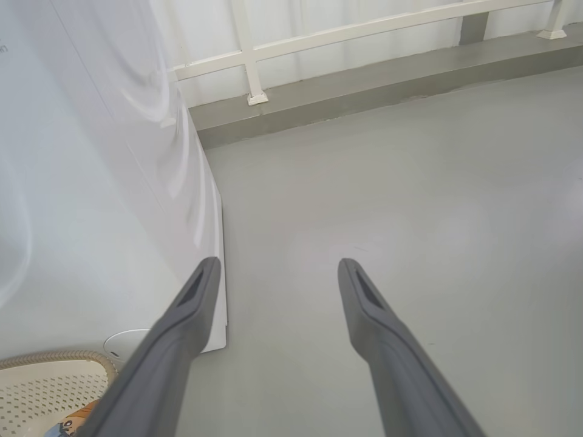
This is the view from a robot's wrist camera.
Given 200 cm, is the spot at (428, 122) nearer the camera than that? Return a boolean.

true

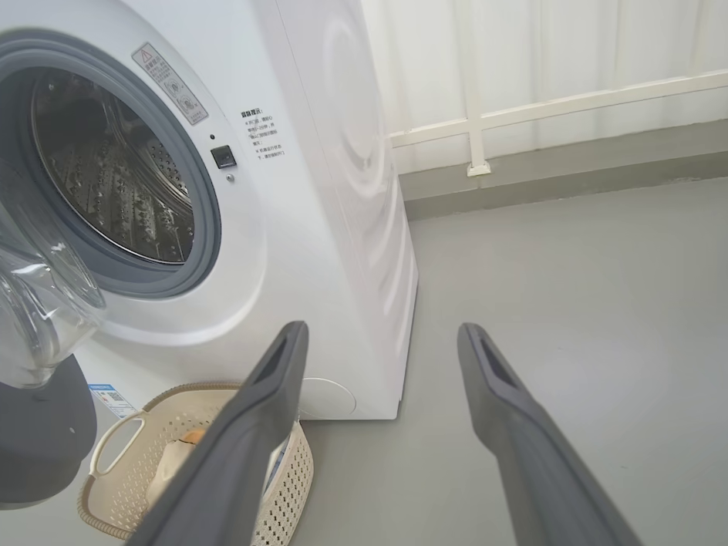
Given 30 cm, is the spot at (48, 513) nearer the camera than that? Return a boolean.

false

